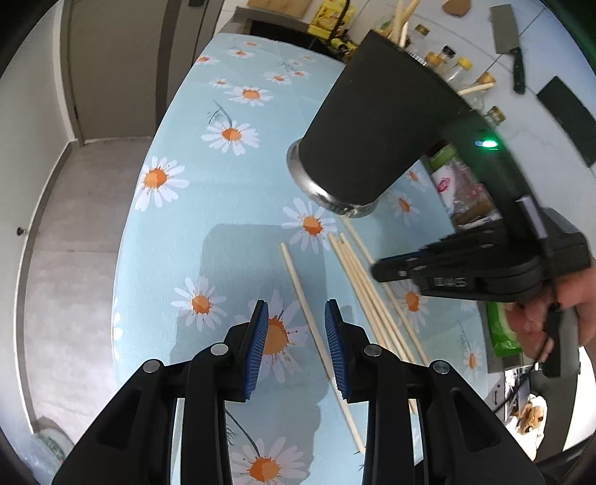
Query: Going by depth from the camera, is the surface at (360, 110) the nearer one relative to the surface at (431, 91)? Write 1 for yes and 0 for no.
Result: 0
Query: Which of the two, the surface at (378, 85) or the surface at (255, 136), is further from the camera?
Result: the surface at (255, 136)
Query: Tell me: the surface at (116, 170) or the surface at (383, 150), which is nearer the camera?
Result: the surface at (383, 150)
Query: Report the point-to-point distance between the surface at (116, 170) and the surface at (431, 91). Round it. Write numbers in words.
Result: sixty inches
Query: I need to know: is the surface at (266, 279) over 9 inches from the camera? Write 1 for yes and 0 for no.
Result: 0
